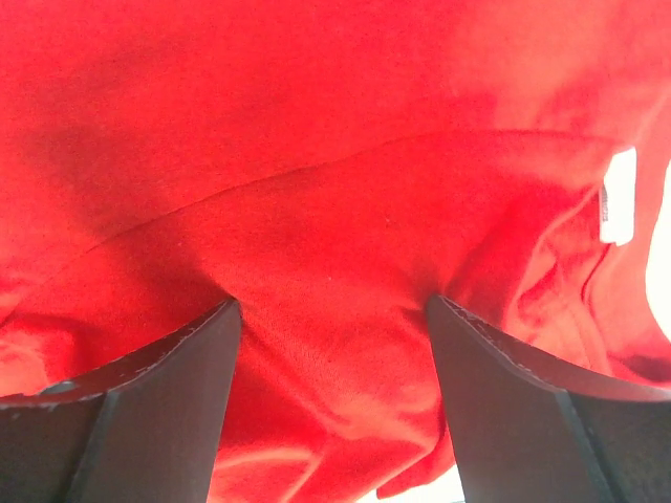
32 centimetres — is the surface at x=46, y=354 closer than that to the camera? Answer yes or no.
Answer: yes
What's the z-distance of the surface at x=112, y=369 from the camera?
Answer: 8.5 centimetres
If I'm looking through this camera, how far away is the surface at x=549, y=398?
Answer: 6.5 centimetres
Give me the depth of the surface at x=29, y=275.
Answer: 12.6 centimetres
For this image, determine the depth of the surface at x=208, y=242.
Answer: 12.5 centimetres
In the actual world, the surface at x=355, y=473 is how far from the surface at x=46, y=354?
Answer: 12.7 centimetres
